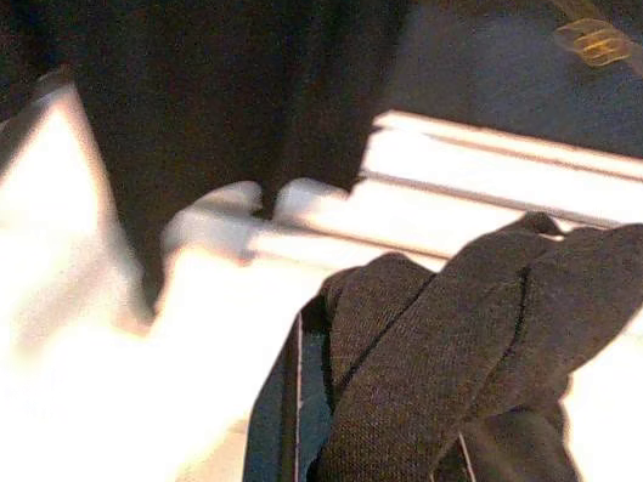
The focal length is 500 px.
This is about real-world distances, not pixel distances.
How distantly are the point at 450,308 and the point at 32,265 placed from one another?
89.2 centimetres

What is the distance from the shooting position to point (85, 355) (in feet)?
2.466

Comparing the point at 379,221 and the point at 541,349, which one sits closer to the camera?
the point at 541,349

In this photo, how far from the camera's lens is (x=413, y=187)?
0.908 m

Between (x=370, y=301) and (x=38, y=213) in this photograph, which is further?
(x=38, y=213)

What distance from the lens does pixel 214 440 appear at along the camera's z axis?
2.325 ft

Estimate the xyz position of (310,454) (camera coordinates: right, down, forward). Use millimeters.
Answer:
(-2, 29, 66)

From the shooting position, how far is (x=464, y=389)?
69 millimetres

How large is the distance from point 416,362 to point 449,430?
11 mm

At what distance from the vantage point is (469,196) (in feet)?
2.962

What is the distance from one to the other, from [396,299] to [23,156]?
39.93 inches

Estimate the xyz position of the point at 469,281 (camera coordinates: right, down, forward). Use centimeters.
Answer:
(2.6, 0.7, 8.8)

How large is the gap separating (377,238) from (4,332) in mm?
627

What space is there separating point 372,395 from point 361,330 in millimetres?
13

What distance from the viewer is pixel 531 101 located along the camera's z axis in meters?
0.984

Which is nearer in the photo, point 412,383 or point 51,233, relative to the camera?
point 412,383

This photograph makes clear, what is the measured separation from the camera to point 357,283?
0.090m

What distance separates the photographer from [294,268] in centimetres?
84.4

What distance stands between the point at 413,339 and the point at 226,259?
2.586 ft

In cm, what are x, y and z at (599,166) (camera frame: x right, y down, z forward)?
(51.7, -13.8, 93.2)

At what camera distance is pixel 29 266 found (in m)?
0.811
